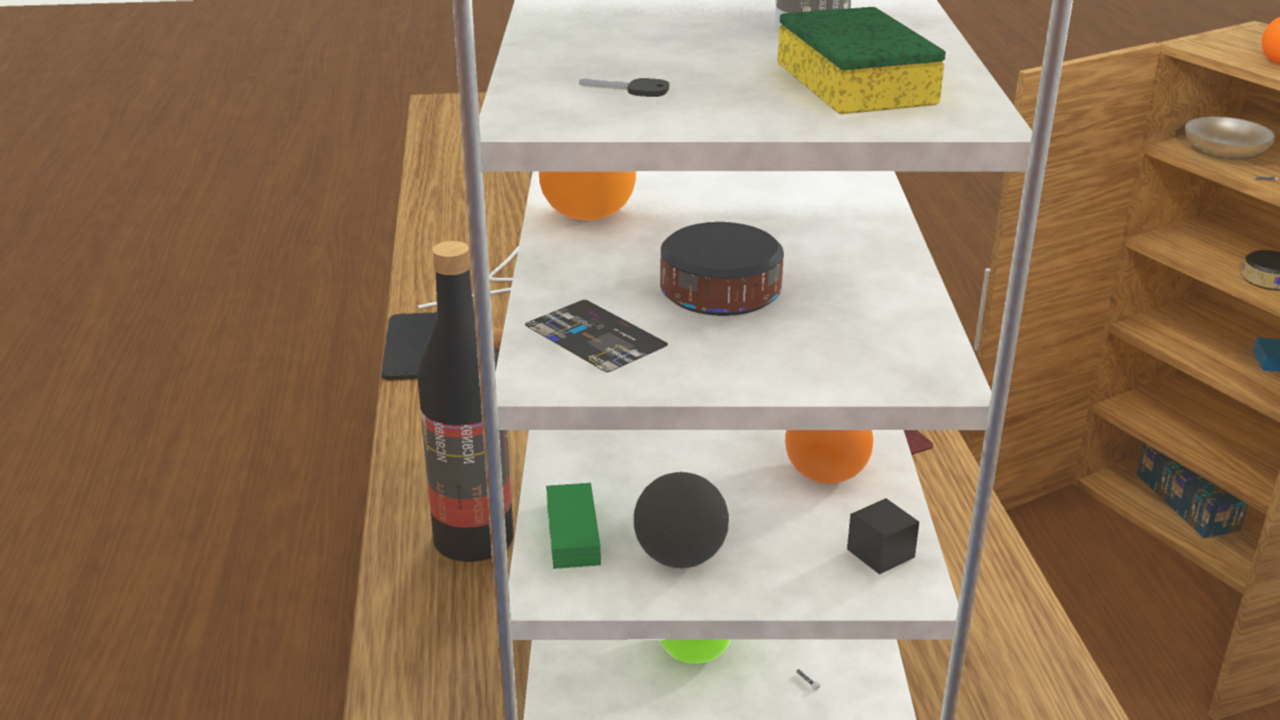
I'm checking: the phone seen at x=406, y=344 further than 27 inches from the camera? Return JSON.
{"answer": true}
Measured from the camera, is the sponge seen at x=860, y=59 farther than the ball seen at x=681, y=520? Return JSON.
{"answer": false}
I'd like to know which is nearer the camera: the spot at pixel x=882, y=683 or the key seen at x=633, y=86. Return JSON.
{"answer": "key seen at x=633, y=86"}
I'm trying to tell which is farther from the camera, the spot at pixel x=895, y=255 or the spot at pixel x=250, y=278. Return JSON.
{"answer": "spot at pixel x=250, y=278"}
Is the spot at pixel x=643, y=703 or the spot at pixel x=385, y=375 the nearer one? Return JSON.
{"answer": "spot at pixel x=643, y=703"}
